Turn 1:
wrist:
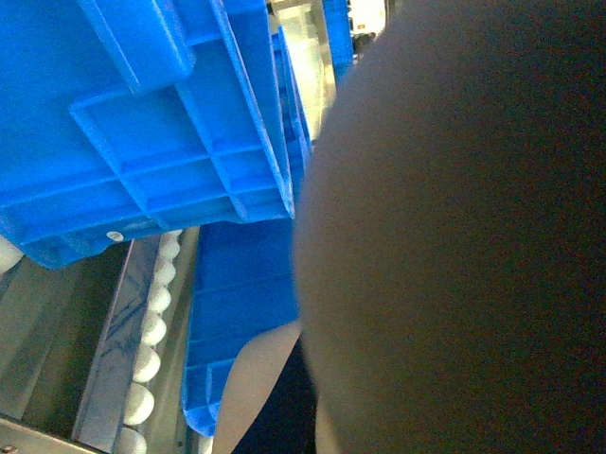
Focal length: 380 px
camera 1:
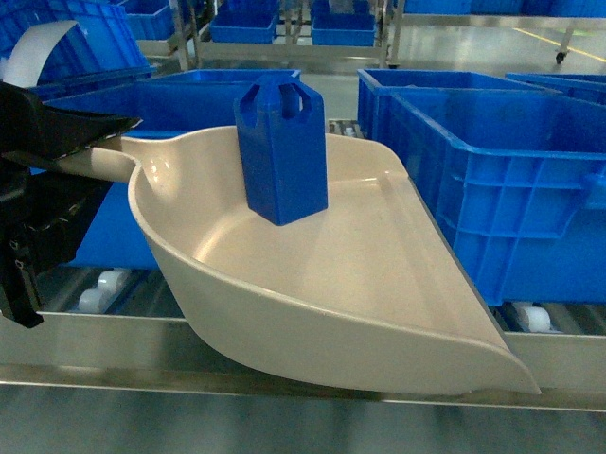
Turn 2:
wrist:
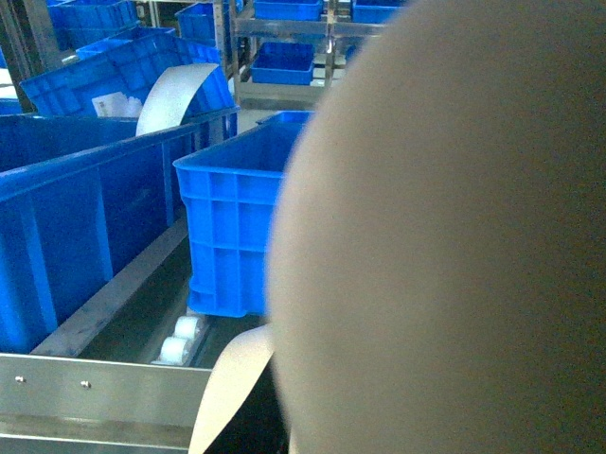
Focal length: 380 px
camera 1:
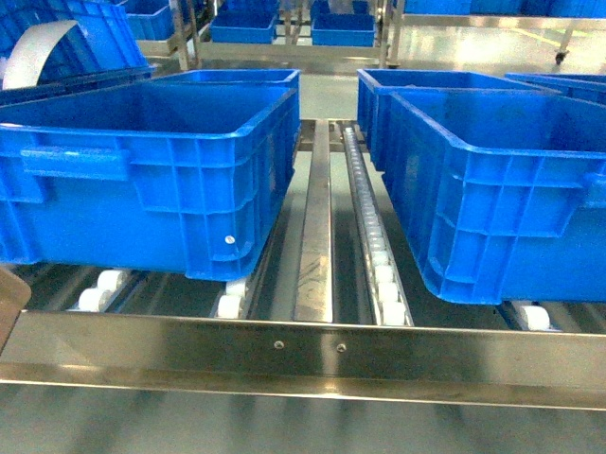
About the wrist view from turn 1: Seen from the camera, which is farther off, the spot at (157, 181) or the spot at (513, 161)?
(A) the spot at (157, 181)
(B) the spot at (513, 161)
A

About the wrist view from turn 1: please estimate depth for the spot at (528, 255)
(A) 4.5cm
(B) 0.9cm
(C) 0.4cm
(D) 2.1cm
A

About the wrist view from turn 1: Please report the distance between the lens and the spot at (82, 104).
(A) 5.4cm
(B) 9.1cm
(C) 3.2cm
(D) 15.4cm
D

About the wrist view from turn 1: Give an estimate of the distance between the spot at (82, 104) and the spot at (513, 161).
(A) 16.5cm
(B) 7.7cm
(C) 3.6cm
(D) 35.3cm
A

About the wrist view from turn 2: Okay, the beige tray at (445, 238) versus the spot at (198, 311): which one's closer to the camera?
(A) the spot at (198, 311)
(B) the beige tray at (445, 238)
B

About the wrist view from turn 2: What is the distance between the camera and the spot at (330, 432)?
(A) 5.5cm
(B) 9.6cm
A

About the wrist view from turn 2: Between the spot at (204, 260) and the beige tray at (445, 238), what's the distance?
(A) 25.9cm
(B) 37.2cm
B

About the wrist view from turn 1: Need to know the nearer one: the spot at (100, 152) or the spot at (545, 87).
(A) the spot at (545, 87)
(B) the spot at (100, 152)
A

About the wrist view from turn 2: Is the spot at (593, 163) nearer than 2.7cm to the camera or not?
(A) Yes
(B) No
B

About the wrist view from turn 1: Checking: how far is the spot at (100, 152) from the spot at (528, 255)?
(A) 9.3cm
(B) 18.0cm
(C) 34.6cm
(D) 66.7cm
B

